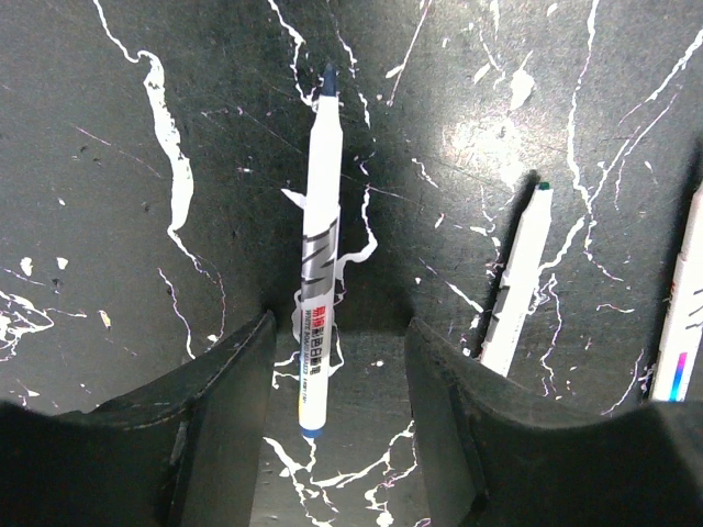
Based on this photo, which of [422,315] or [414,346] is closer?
[414,346]

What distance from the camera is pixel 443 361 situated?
0.318 ft

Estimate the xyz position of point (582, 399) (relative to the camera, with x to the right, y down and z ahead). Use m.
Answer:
(0.096, 0.054, 0.172)

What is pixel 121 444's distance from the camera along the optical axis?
48 millimetres

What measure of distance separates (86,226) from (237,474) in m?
0.09

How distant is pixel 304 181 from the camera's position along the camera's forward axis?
12.0 centimetres

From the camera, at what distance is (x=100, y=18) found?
0.321 feet

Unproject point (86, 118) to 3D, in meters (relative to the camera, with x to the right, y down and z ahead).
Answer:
(-0.067, -0.038, 0.110)

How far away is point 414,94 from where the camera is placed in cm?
10.8

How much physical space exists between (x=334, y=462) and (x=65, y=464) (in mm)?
171

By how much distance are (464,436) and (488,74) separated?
0.276ft

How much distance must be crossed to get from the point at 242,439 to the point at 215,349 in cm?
2.2

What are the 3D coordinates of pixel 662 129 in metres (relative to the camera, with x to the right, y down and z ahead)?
(0.084, -0.036, 0.112)

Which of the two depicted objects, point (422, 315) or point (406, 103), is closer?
point (406, 103)

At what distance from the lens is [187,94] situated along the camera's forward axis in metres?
0.11

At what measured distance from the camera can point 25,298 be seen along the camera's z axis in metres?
0.14

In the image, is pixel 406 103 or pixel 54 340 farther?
pixel 54 340

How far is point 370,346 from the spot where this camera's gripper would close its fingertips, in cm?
1.6

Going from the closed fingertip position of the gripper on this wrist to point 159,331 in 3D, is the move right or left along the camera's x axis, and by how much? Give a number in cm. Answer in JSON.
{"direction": "left", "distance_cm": 6.3}

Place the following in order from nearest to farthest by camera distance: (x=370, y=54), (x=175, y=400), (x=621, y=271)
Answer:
(x=175, y=400)
(x=370, y=54)
(x=621, y=271)

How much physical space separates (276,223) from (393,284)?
0.04 metres

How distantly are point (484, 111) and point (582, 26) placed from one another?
2.7 cm

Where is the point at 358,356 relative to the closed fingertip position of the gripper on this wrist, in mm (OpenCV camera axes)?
(7, 14, 9)

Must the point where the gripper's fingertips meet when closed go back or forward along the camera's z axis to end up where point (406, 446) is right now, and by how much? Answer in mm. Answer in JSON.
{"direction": "forward", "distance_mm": 40}

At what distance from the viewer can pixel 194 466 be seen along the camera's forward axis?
0.221 feet

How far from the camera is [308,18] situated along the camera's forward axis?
98 mm

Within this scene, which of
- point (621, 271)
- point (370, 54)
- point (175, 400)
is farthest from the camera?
point (621, 271)
